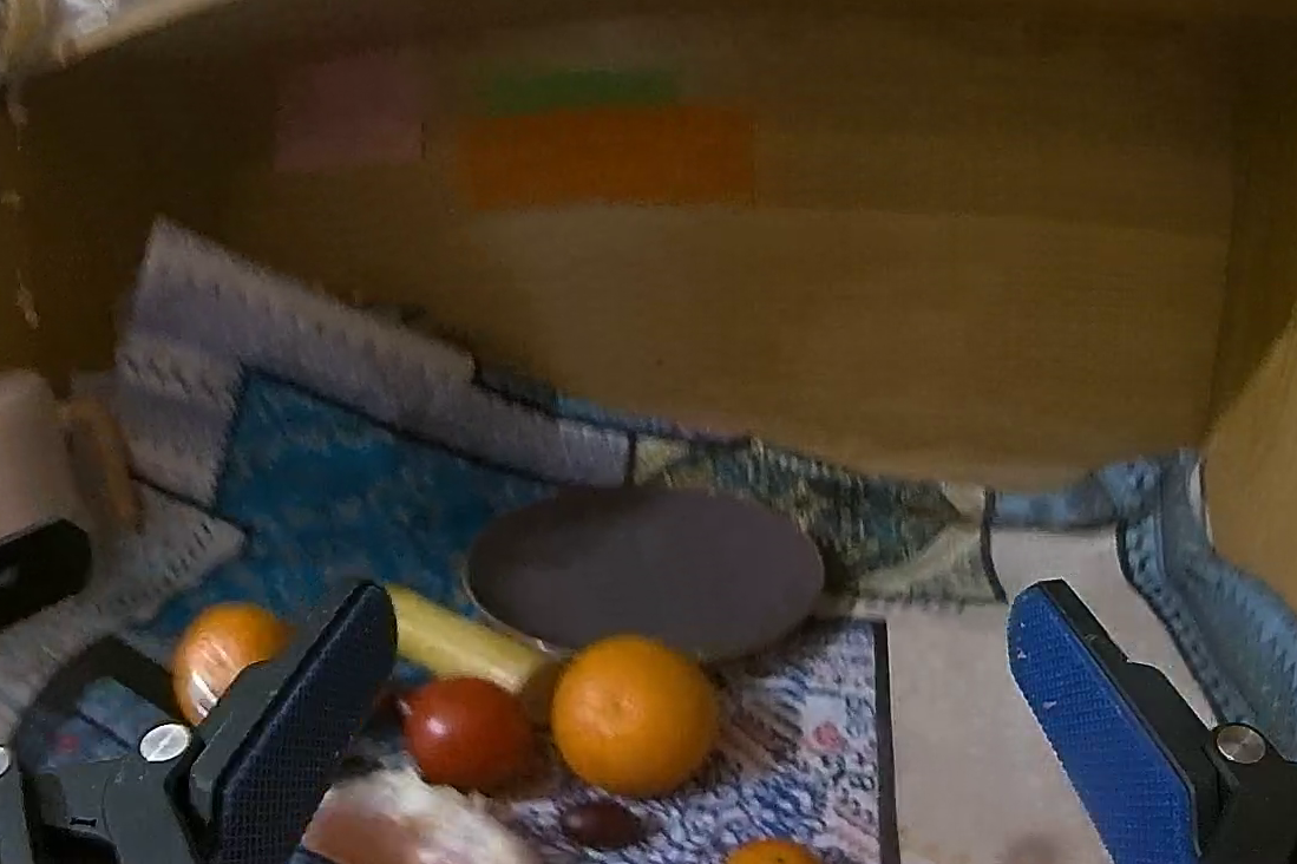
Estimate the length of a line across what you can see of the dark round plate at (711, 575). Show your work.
Physical span ≈ 19.4 cm
Edge pixels: (469, 553), (822, 588)
Span in the image = √((822 − 469)² + (588 − 553)²) = 355 px
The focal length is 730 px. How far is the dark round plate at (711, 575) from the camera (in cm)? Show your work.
Depth = focal length × physical span / span in the image = 730 × 19.4 / 355 = 39.9 cm
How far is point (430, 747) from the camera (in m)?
0.23
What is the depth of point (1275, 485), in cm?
30.5
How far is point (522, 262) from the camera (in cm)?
48.7
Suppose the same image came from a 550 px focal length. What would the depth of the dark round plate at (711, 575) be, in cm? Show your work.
Depth = focal length × physical span / span in the image = 550 × 19.4 / 355 = 30.1 cm
